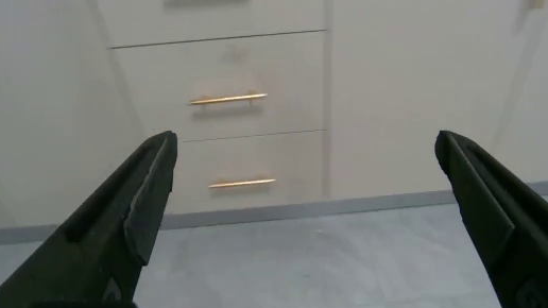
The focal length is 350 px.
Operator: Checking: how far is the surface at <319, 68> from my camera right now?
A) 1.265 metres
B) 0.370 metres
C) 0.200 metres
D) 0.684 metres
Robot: D
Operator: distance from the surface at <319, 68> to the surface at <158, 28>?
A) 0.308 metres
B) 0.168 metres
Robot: A
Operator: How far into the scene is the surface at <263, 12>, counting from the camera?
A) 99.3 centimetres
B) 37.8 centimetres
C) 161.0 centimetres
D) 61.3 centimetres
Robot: D
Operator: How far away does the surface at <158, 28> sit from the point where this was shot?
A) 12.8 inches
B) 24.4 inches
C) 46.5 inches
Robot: B
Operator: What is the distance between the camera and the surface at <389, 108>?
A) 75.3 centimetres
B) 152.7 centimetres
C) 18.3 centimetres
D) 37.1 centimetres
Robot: A
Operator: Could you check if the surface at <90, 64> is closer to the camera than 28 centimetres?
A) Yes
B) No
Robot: B
